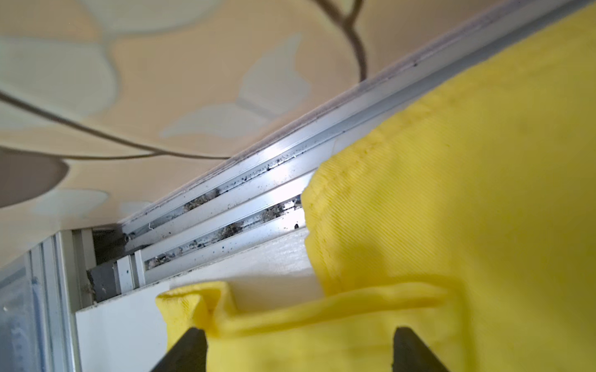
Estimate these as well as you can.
Work out whether the surface at (44,254) or the trousers at (506,196) is the more distant one. -> The surface at (44,254).
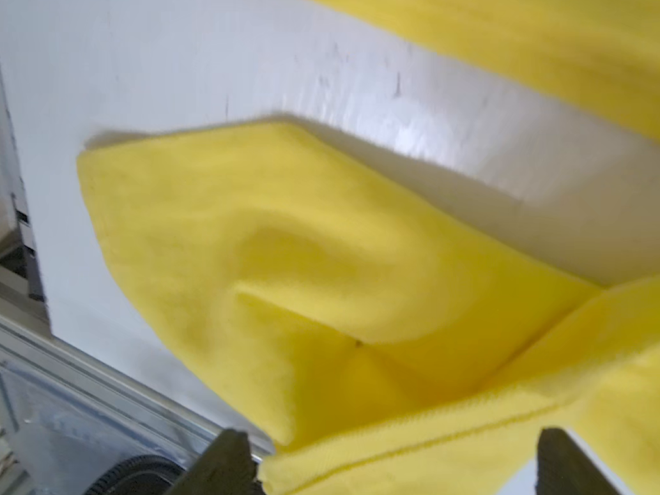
Work out whether the surface at (195,170) or the surface at (258,41) is the more distant one. -> The surface at (195,170).
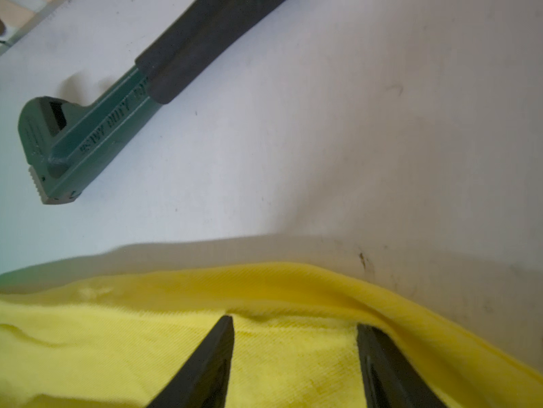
Work out whether the surface at (350,254) or the dark green wrench at (104,130) is the more distant one. -> The dark green wrench at (104,130).
